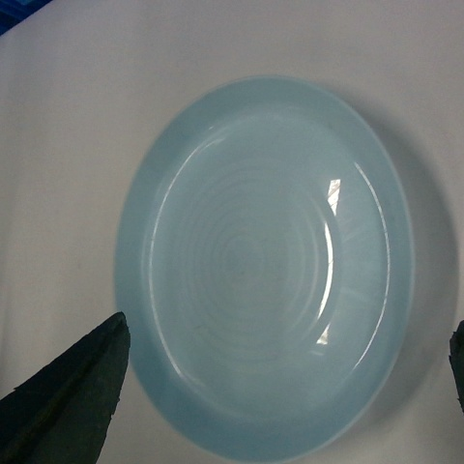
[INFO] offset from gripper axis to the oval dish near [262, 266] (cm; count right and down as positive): -1, 4
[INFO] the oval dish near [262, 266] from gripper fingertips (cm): 10
